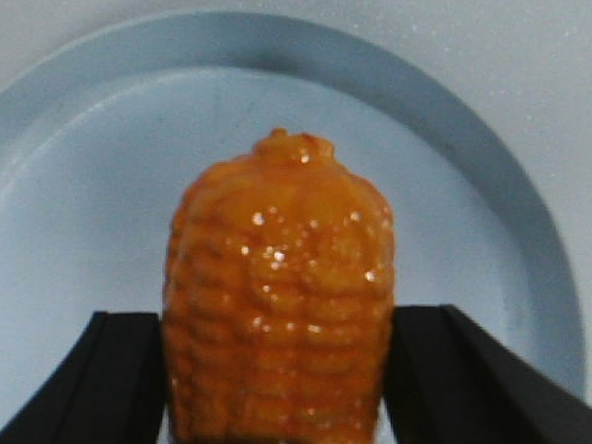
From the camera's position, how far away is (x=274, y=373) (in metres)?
0.096

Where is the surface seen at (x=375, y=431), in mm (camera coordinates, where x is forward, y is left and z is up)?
(108, -14, -36)

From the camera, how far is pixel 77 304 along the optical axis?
0.177m

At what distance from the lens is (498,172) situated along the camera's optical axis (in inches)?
6.60

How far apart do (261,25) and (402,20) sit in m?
0.040

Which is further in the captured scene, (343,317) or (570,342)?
(570,342)

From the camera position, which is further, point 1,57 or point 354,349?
point 1,57

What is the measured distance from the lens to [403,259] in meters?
0.176

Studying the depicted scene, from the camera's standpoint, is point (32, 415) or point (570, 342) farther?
point (570, 342)

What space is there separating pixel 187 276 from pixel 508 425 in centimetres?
5.2

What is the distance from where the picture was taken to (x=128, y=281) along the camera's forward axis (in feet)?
0.579

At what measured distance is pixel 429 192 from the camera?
174mm

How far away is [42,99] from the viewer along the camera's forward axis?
16.8 cm

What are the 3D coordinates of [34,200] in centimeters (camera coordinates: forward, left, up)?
(17.3, 7.6, 0.6)

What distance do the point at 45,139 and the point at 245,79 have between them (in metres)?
0.060

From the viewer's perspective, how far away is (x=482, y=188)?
0.172 m

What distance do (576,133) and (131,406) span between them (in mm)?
143

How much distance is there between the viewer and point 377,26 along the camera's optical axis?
17.0 cm

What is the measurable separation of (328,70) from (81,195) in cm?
8.1

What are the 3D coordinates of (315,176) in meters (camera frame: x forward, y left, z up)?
(0.102, -0.003, 0.008)
